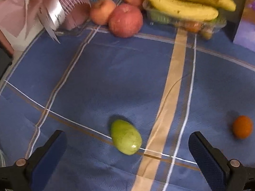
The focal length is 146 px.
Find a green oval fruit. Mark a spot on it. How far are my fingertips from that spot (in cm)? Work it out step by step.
Where the fingertips would meet: at (126, 126), depth ≈ 13.1 cm
Green oval fruit: at (125, 140), depth ≈ 17.9 cm
Forward = object depth - fingertip depth = 17.9 - 13.1 = 4.8 cm
Right of the fingertips ≈ -0.1 cm
Down from the fingertips ≈ 3.3 cm
Total distance = √(forward² + right² + down²) = √(4.8² + (-0.1)² + 3.3²) = 5.8 cm
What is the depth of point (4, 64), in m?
0.87
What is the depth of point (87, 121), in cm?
22.8
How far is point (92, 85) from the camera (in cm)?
26.0
